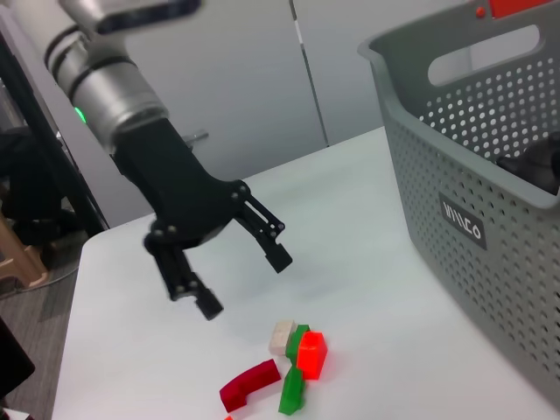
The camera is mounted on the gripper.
### Camera-to-spot at pixel (31, 241) range?
220.0 cm.

### From the camera's point of view, which is nearer: the spot at pixel (369, 122) or the spot at pixel (409, 322)?
The spot at pixel (409, 322).

### What's the z-distance of the spot at pixel (346, 404) from the camera?
37.8 cm.

